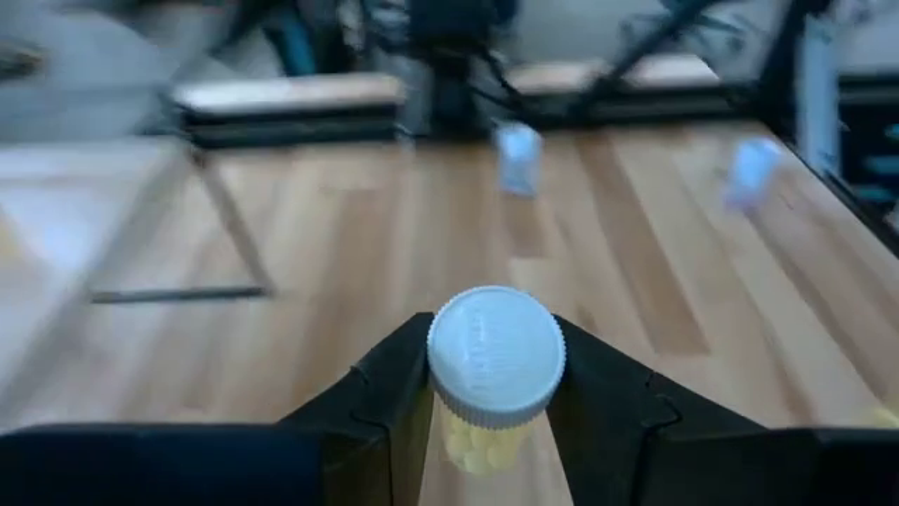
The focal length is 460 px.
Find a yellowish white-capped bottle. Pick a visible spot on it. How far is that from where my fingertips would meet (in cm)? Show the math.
Where the fingertips would meet: at (494, 336), depth ≈ 11.0 cm
Yellowish white-capped bottle: at (495, 336), depth ≈ 8.8 cm
Ahead = object depth − fingertip depth = 8.8 − 11.0 = -2.2 cm
Right of the fingertips ≈ -0.2 cm
Down from the fingertips ≈ -0.4 cm
Straight-line distance = √(ahead² + right² + down²) = √((-2.2)² + (-0.2)² + (-0.4)²) = 2.2 cm
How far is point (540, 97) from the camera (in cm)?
53.5
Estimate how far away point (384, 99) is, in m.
0.582
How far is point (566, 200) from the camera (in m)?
0.447
